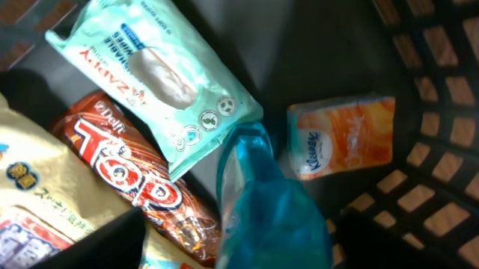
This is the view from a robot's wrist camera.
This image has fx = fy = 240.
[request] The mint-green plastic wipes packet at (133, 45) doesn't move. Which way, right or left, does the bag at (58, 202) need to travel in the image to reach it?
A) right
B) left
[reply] A
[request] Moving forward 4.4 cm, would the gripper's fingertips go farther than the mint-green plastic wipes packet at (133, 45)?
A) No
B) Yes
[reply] A
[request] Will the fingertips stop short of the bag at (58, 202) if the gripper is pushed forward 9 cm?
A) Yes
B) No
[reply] B
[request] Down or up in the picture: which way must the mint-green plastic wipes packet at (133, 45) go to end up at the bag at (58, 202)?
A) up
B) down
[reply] B
